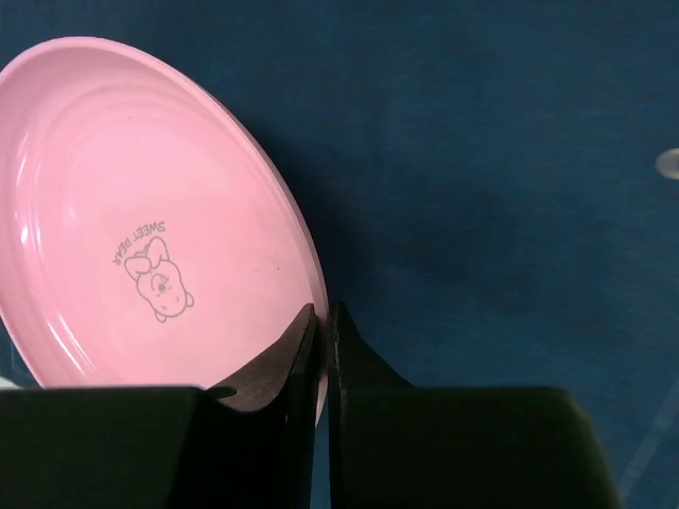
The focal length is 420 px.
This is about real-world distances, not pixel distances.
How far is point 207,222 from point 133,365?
9.4 centimetres

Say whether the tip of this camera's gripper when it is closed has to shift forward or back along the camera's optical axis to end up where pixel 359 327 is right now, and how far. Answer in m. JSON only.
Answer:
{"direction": "forward", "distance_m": 0.054}

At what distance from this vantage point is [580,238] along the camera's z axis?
15.3cm

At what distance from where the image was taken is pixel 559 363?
16.6 cm

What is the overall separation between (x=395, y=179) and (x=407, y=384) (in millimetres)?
117

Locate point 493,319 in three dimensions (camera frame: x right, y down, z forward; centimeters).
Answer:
(6.3, 2.6, 17.4)

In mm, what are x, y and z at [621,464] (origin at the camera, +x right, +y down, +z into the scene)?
(111, 82, 164)

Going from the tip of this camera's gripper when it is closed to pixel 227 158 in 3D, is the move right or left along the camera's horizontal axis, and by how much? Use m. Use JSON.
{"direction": "left", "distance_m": 0.036}

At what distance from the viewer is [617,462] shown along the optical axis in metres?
0.164

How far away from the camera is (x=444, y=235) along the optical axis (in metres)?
0.176

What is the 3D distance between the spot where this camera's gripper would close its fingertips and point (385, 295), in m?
0.051

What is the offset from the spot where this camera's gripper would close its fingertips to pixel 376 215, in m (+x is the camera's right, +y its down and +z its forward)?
(0.021, -0.038, 0.038)

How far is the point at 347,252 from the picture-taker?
0.197 m

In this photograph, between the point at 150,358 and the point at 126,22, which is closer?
the point at 150,358

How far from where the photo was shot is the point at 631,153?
141 mm

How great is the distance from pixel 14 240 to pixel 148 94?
4.71 inches

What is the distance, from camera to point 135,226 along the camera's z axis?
18.7 cm

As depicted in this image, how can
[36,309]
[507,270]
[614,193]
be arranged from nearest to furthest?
[614,193] → [507,270] → [36,309]

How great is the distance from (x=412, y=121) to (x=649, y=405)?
14.2cm

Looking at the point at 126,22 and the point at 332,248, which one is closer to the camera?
the point at 332,248

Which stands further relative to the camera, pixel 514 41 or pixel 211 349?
pixel 211 349

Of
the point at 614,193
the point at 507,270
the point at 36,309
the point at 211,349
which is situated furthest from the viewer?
the point at 36,309

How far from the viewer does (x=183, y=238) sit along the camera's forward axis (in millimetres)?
178

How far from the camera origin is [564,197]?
15.3 centimetres

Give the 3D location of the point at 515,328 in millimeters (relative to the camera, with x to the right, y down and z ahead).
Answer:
(71, 29, 171)

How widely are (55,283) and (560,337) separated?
239 mm

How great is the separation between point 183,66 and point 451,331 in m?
0.188
